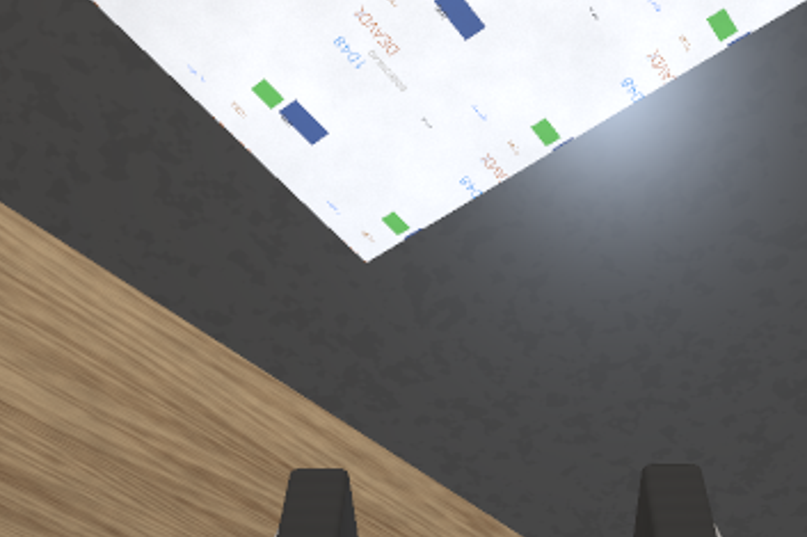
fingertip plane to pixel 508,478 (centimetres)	26.5
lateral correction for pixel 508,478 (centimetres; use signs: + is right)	1.3
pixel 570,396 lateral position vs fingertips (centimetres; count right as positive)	4.1
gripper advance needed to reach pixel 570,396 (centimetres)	26.1
